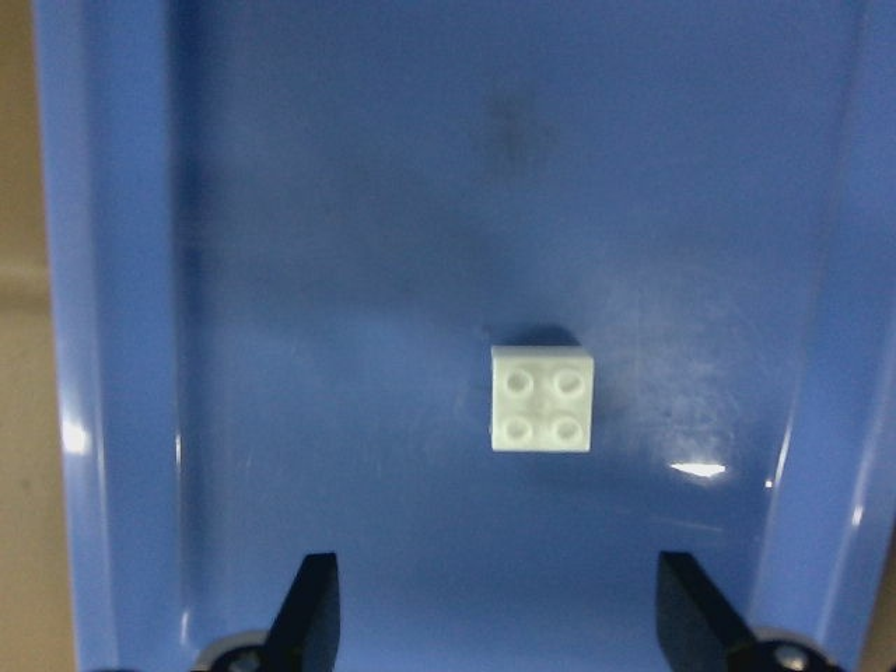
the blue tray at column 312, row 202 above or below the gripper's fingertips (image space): above
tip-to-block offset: right: 2.0 cm, up: 3.3 cm and forward: 7.7 cm
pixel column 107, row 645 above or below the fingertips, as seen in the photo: below
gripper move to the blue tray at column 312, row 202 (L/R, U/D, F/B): left: 6.3 cm, up: 9.9 cm and forward: 8.7 cm
